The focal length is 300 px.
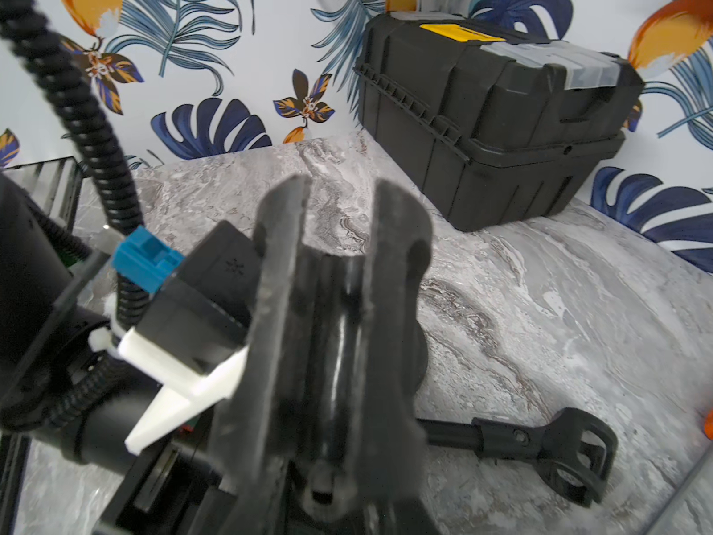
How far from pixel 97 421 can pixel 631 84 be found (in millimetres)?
527

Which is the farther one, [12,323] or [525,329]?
[525,329]

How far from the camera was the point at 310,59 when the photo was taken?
571 millimetres

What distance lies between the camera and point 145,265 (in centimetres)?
7.6

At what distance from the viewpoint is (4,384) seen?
0.099 m

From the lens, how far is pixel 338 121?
0.630m

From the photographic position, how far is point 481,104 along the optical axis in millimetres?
339

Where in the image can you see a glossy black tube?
[332, 352]

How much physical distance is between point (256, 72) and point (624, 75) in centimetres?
52.9

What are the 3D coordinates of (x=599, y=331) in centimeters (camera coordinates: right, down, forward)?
(24.1, 5.9, 32.3)

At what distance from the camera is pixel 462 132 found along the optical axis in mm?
367

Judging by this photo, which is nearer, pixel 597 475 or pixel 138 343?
pixel 138 343

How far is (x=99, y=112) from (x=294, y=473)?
96 millimetres

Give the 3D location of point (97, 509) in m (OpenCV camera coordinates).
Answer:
(-0.166, 0.144, 0.180)

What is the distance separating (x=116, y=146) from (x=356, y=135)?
0.557 metres

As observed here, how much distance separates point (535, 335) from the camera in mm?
310

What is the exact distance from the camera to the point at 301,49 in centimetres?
55.2

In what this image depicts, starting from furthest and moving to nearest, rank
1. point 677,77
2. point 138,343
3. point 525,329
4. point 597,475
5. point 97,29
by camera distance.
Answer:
point 677,77, point 97,29, point 525,329, point 597,475, point 138,343
